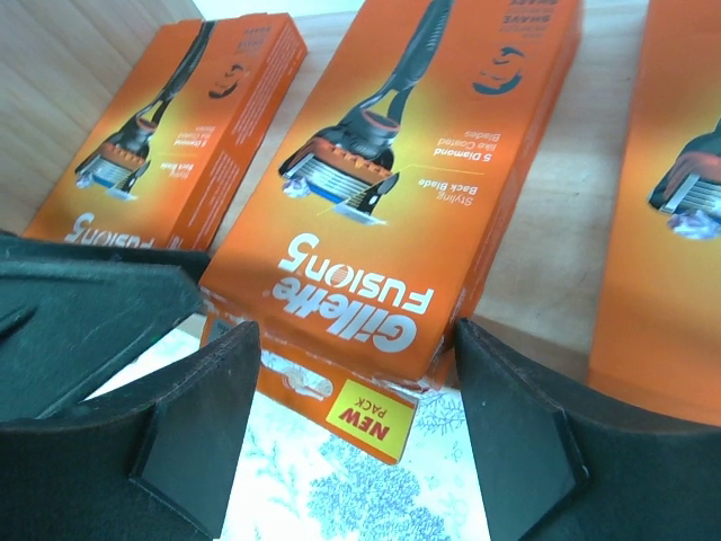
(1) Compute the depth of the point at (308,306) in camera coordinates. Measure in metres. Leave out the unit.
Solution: 0.150
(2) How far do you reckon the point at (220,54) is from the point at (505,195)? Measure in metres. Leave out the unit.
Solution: 0.187
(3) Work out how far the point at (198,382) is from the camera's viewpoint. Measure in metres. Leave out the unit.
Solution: 0.094
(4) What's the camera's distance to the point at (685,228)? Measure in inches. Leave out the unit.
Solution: 4.9
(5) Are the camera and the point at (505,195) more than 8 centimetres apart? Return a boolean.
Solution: True
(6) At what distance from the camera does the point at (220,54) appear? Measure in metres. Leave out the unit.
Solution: 0.246
